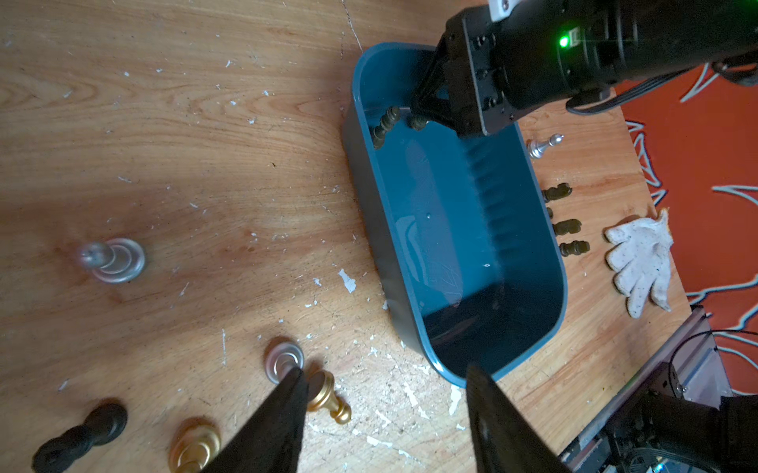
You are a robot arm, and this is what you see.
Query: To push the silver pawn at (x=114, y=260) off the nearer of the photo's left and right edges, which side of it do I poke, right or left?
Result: right
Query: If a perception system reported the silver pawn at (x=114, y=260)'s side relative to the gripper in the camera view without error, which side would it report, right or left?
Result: left
